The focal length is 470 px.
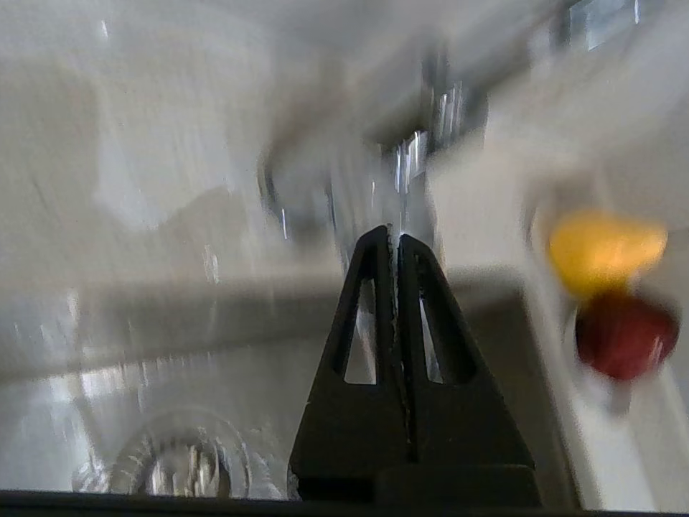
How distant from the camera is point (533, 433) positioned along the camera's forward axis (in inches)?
17.44

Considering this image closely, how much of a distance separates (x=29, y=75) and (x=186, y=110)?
0.069 metres

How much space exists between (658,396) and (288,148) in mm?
447

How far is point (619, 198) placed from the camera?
0.511m

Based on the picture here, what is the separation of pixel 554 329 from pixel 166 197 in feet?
1.234

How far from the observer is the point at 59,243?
7.29 inches

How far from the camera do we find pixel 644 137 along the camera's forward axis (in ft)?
1.490

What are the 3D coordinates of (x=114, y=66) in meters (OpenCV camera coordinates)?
(-0.101, -0.084, 0.204)

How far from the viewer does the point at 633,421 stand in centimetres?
47.4

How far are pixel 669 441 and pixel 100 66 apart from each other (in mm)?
565

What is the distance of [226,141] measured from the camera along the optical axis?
255 millimetres

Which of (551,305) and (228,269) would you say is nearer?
(228,269)

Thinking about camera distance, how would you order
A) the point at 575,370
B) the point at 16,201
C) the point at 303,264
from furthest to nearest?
the point at 575,370, the point at 303,264, the point at 16,201

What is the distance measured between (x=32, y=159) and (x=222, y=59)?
0.304 ft

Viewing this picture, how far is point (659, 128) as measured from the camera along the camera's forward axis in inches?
17.47

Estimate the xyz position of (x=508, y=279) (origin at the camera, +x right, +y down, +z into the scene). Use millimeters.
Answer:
(151, 20, 427)

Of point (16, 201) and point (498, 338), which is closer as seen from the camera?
point (16, 201)

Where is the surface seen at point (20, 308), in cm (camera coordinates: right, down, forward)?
(-12.0, 1.9, 17.1)

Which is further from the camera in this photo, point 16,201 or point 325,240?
point 325,240

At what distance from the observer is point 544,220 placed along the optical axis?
19.67 inches

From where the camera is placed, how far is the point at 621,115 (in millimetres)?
393

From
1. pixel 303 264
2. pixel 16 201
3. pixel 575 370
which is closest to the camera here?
pixel 16 201

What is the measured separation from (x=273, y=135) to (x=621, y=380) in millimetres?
375
